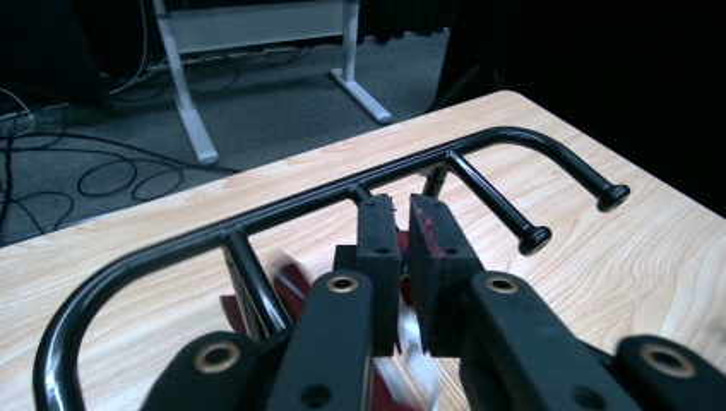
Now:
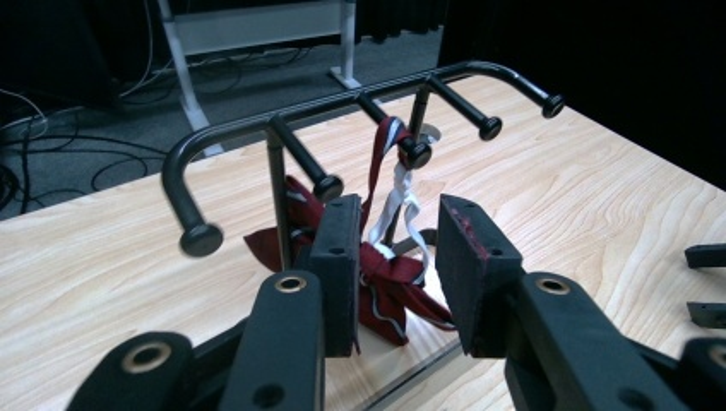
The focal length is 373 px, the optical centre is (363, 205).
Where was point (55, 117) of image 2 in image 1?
[42, 113]
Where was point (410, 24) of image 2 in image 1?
[414, 26]
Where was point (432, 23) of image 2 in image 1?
[437, 25]
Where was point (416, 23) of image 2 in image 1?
[421, 25]
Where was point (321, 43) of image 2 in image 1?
[322, 43]
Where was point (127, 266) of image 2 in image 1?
hidden
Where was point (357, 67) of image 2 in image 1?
[358, 69]
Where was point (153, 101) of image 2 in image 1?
[146, 100]
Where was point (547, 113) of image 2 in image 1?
[605, 208]
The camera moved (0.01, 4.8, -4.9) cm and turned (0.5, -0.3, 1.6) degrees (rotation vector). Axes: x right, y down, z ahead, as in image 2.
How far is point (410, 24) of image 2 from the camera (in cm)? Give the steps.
Match in image 1: (414, 26)
Lens distortion: small
With the camera's turn undone = (414, 26) rotated by (-0.5, 0.3, -1.6) degrees = (411, 28)
Parallax in y = 28 - 24 = 4 px, too small to triangulate
Estimated depth ≈ 229.9 cm
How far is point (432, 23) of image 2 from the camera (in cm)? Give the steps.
Match in image 1: (437, 25)
Lens distortion: small
With the camera's turn undone = (437, 25) rotated by (-0.5, 0.3, -1.6) degrees = (434, 27)
Parallax in y = 27 - 23 = 4 px, too small to triangulate
Estimated depth ≈ 236.9 cm
